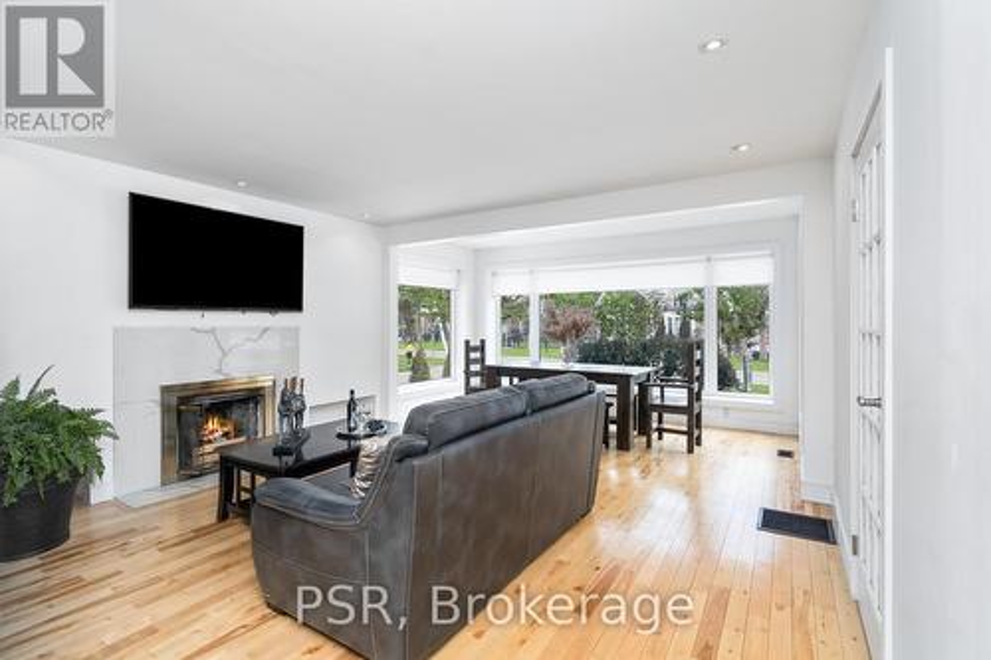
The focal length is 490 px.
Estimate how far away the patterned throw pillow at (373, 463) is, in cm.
197.9
